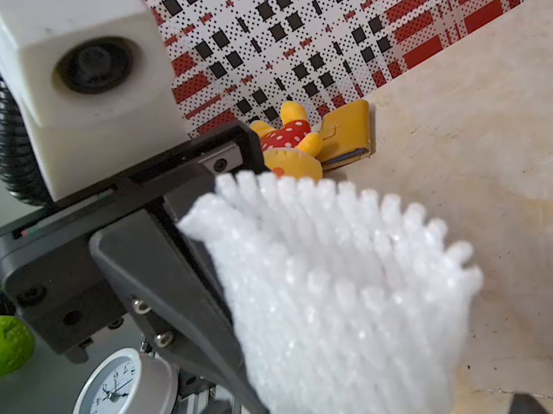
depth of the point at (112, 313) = 185mm.
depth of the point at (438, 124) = 492mm.
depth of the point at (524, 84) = 445mm.
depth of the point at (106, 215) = 159mm.
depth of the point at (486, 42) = 547mm.
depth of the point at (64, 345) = 179mm.
